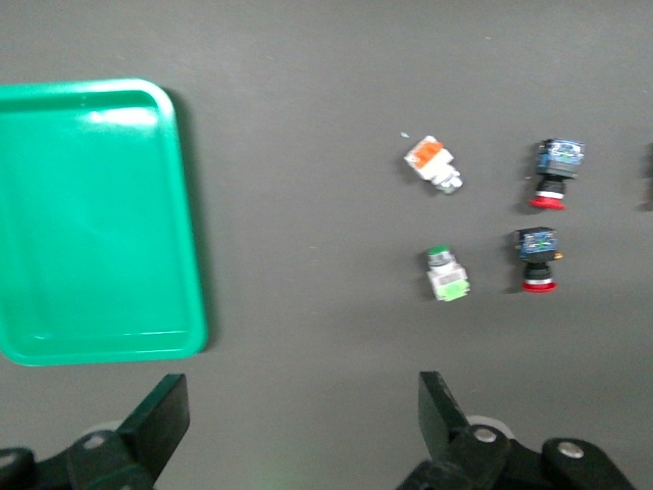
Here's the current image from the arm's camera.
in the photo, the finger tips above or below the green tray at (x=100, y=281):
Below.
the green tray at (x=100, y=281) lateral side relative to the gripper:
Left.
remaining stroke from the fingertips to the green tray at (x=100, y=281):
33.6 centimeters.
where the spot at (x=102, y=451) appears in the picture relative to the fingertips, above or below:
Below.
